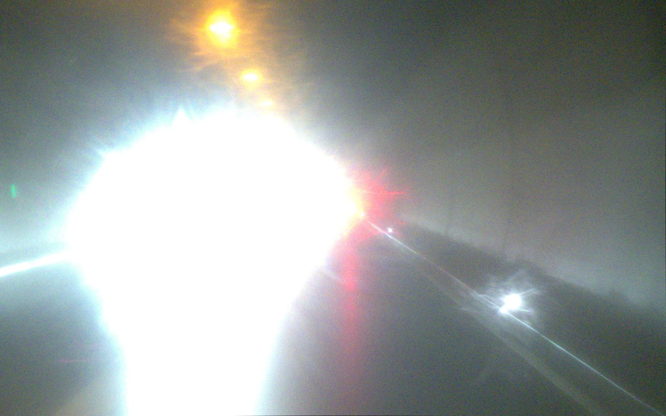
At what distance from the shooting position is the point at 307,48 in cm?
3078

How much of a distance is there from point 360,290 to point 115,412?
20965 mm

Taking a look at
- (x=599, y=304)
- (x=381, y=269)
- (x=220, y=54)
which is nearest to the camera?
(x=599, y=304)

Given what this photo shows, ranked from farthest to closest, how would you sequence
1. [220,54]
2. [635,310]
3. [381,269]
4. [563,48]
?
1. [220,54]
2. [381,269]
3. [563,48]
4. [635,310]

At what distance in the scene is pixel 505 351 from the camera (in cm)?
1163

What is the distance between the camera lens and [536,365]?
10.5 m

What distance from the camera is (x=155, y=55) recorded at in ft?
101

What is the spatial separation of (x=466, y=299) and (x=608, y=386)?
7668mm

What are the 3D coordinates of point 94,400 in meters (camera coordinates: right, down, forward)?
(-1.73, 1.43, 8.70)

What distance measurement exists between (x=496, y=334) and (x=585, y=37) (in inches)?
214

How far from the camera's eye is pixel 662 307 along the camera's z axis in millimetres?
12179

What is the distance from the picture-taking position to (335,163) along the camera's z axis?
29.0m

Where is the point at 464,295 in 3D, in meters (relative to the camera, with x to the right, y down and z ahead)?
(1.96, 1.33, 17.35)

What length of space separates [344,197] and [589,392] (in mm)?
20033

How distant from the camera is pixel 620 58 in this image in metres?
14.4

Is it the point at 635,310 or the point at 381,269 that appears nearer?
the point at 635,310

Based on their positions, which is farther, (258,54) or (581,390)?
(258,54)

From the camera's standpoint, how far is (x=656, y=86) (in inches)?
513

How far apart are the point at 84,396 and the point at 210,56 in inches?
912

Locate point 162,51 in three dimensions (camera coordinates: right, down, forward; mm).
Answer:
(-4376, -3932, 30926)

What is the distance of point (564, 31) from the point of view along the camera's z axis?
1695 cm

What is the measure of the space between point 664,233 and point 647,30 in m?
2.24

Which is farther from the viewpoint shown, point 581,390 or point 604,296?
point 604,296
